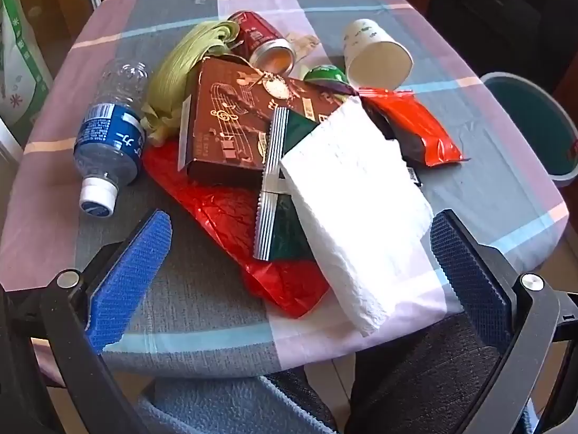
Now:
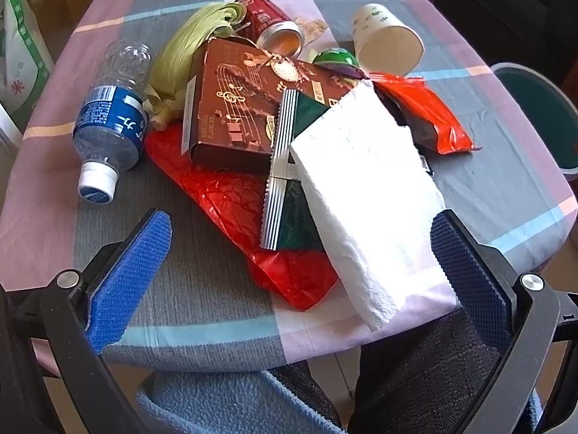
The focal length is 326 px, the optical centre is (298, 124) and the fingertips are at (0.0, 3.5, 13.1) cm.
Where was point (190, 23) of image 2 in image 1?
[185, 42]
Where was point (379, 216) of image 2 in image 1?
[367, 227]
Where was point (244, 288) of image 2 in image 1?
[239, 297]
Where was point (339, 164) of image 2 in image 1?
[327, 178]
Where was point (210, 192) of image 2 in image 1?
[205, 206]
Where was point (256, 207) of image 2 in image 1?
[249, 220]
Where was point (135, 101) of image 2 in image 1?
[133, 118]
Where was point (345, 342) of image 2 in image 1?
[338, 349]
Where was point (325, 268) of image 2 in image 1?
[316, 277]
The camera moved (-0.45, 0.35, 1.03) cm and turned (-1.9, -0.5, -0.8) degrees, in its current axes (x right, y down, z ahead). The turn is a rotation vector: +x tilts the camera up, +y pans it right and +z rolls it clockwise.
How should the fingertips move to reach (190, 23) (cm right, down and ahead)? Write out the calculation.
Match in image 1: (185, 42)
Lens distortion: small
Corrected for the turn = (185, 42) rotated by (1.9, 0.5, 0.8) degrees = (188, 29)
Parallax in y = 29 - 23 = 6 px, too small to triangulate
Depth ~ 27.2 cm
Right of the camera ~ -9.8 cm
Down from the camera ~ -9.1 cm
From the fingertips = (right, down, depth) - fingertips = (-9.8, -9.1, 27.2) - (0.0, 3.5, 13.1) = (-9.8, -12.6, 14.1) cm
Would closing now pinch that exact spot? no
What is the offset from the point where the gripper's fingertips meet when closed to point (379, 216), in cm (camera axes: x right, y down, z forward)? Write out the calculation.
Match in image 1: (367, 227)
Lens distortion: small
Corrected for the turn = (367, 227) rotated by (1.9, 0.5, 0.8) degrees = (368, 216)
Parallax in x = 368 - 379 = -11 px
Pixels from centre = 368 - 298 = 70 px
Depth = (focal length * move right - pixels from centre * move ahead) / parallax = (326 * (-0.45) - 70 * 1.03) / (-11) = (-146.7 - 72.1) / (-11) = -218.8 / (-11) = 19.9 cm
Right of the camera ~ 5.2 cm
Down from the camera ~ 5.9 cm
From the fingertips = (right, down, depth) - fingertips = (5.2, 5.9, 19.9) - (0.0, 3.5, 13.1) = (5.2, 2.4, 6.8) cm
Would closing now pinch that exact spot? no
